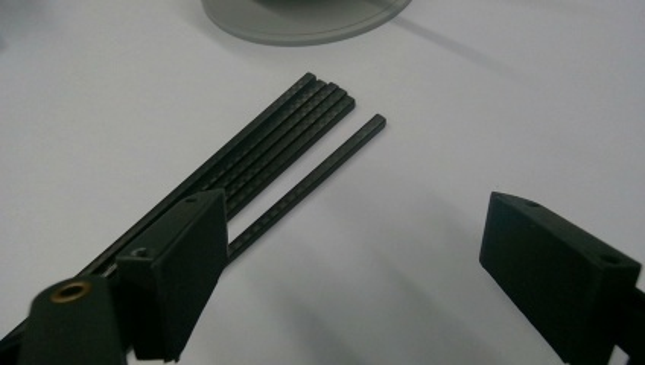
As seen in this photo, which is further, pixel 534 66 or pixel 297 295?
pixel 534 66

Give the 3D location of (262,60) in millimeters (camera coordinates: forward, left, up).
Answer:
(201, 36, 74)

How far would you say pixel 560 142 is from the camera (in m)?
0.154

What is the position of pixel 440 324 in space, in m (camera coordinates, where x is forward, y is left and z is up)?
(0.120, -0.043, -0.052)

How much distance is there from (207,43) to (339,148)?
124mm

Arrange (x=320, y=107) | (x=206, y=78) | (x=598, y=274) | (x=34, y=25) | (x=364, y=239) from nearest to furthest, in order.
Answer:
(x=598, y=274), (x=364, y=239), (x=320, y=107), (x=206, y=78), (x=34, y=25)

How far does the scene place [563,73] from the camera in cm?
17.6

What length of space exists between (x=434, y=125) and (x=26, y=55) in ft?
0.883

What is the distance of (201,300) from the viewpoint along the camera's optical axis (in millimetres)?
78

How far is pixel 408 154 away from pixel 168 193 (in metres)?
0.116

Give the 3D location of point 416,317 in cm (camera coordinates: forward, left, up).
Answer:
(12.2, -3.5, -5.0)

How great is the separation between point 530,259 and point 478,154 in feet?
0.288

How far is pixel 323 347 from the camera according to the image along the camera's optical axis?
120 millimetres

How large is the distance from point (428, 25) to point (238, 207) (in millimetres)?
162

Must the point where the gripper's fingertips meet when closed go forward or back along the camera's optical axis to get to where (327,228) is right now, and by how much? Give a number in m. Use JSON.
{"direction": "forward", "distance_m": 0.030}

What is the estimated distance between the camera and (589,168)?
0.147m

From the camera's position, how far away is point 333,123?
6.66 inches

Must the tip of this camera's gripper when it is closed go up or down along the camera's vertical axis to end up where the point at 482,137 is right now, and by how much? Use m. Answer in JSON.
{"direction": "up", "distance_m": 0.028}

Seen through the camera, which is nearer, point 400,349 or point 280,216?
point 400,349

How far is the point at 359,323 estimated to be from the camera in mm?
123

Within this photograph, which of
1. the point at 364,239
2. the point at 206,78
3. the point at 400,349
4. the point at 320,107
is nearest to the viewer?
the point at 400,349

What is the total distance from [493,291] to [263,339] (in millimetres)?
88

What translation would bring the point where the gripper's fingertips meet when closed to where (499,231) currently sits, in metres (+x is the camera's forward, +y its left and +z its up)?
(-0.025, -0.038, -0.007)

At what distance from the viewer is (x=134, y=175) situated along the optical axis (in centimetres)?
16.4

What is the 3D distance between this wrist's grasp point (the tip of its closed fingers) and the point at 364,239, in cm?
3.3

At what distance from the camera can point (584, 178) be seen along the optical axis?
0.473 feet

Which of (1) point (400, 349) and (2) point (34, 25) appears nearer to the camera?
(1) point (400, 349)
